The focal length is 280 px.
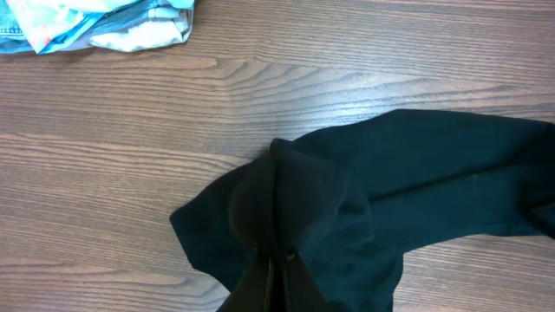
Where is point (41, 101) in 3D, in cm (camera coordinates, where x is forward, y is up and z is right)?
(37.1, 7.3, -31.6)

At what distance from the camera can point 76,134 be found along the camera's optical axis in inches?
14.50

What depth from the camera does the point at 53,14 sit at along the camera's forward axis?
0.949 ft

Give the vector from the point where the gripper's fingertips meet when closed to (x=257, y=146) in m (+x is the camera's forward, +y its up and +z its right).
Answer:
(0.264, 0.048, -0.026)

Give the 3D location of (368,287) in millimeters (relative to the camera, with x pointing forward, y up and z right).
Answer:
(335, -156, 107)

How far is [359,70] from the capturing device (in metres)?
0.35

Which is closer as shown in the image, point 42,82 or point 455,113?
point 455,113

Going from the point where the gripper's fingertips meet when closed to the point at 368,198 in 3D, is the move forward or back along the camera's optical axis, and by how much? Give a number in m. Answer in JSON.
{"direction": "forward", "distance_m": 0.241}

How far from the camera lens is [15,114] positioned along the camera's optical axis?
372mm

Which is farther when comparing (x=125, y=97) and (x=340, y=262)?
(x=125, y=97)

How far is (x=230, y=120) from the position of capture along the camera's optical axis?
36.1cm

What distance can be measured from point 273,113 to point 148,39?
17.6 centimetres

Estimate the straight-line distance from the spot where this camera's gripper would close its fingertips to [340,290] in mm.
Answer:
283

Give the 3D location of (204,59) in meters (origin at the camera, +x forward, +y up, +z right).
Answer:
(0.363, 0.126, -0.097)

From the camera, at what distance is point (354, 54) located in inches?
14.01

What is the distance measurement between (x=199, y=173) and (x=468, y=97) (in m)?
0.35

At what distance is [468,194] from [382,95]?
0.507ft

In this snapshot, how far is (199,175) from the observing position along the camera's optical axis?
14.23 inches

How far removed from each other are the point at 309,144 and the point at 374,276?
0.576 ft

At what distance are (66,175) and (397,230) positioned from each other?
1.402 feet

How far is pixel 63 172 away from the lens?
36.8 centimetres

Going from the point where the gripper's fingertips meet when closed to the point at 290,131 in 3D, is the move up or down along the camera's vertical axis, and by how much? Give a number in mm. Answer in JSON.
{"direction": "up", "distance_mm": 66}

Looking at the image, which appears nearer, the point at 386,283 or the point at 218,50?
the point at 386,283

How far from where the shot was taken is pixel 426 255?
1.145 ft

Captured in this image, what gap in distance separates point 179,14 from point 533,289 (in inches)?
21.29
